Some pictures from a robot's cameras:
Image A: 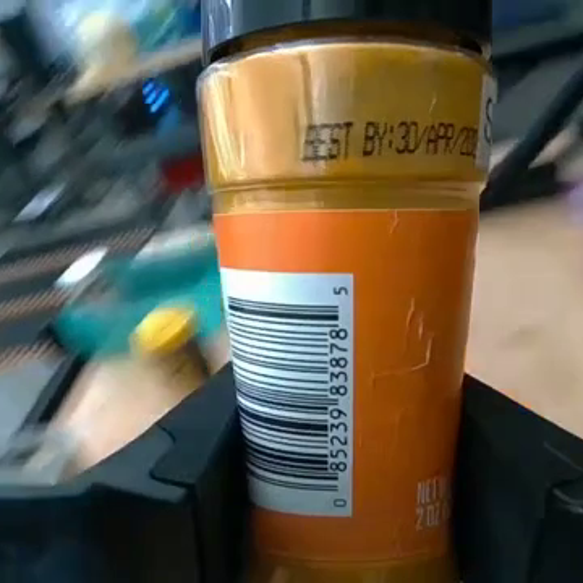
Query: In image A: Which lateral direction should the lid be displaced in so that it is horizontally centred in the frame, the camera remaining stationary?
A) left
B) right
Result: B) right
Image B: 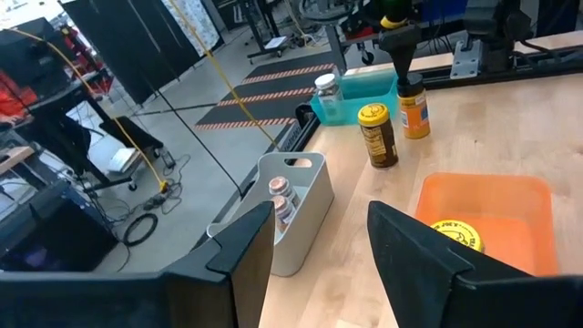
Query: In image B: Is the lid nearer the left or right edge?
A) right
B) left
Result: A) right
